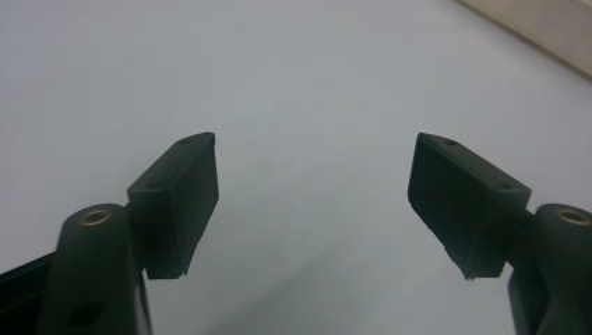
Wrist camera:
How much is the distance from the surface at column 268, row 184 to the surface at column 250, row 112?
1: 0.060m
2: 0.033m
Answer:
1
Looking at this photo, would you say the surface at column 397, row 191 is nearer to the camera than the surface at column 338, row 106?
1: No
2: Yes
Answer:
2
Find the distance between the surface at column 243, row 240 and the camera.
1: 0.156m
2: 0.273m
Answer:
1
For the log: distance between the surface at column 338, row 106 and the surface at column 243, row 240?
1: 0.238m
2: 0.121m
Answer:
2
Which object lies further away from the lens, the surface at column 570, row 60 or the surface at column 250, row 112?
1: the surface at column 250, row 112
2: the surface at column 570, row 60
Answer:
2
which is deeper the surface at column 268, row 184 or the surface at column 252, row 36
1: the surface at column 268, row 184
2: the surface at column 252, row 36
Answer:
2
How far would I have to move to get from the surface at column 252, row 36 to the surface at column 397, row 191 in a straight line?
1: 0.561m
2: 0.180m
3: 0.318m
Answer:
2
